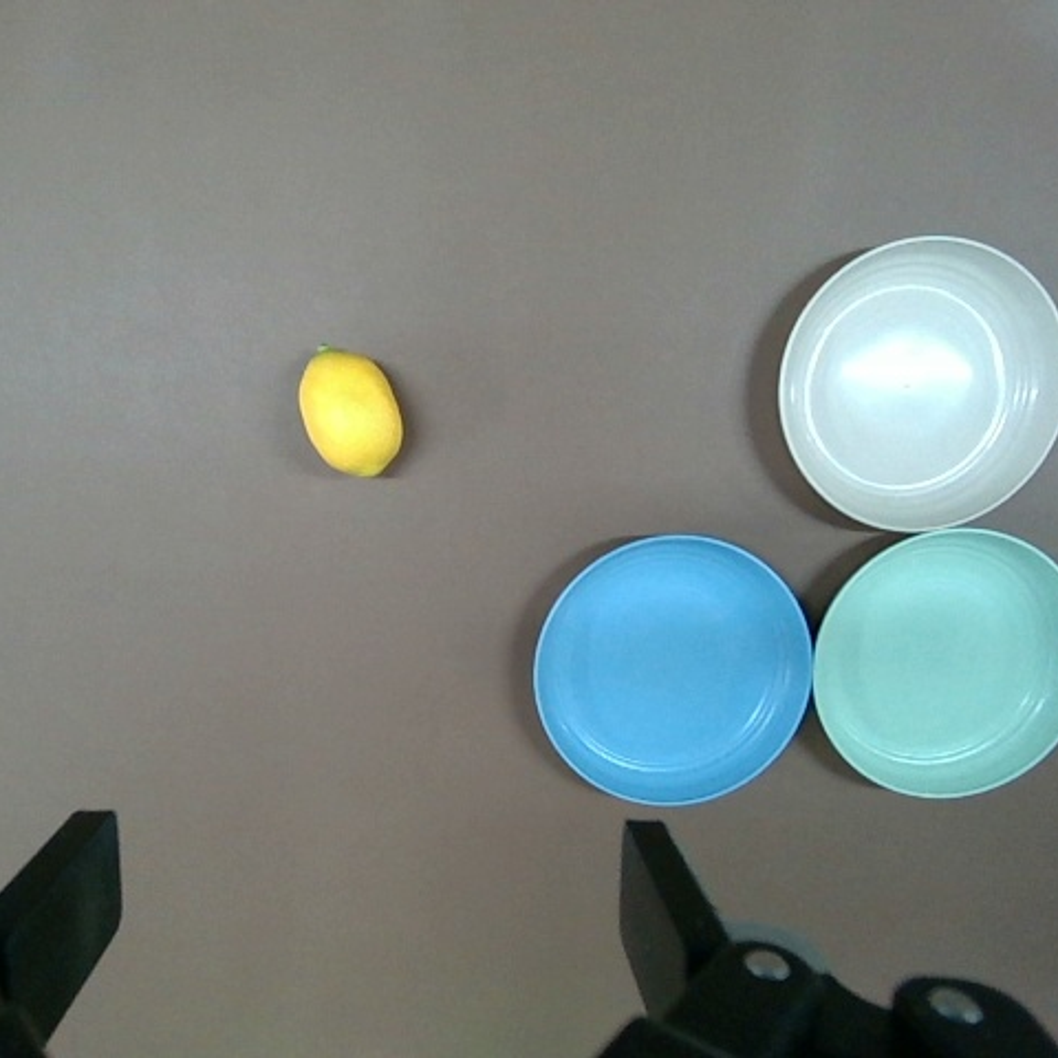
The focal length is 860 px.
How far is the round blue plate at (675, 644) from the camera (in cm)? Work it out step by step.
True span ≈ 19.6 cm
Edge pixels: (534, 671), (810, 671)
Span in pixels = 810 - 534 = 276 px
Distance = focal length * true span / span in pixels = 860 * 19.6 / 276 = 61.1 cm
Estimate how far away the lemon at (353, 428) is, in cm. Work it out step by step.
True span ≈ 8.6 cm
Edge pixels: (334, 348), (365, 474)
Span in pixels = sqrt((365 - 334)^2 + (474 - 348)^2) = 130 px
Distance = focal length * true span / span in pixels = 860 * 8.6 / 130 = 56.9 cm
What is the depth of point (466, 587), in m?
0.622
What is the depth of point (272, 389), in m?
0.603
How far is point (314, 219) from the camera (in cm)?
58.7
